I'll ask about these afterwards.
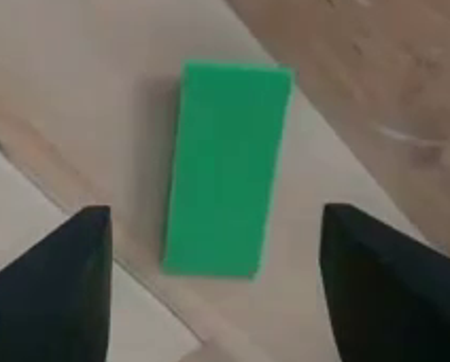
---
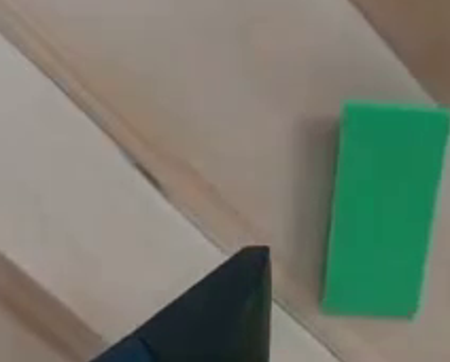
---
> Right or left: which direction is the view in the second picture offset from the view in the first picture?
left
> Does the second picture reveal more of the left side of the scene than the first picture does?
yes
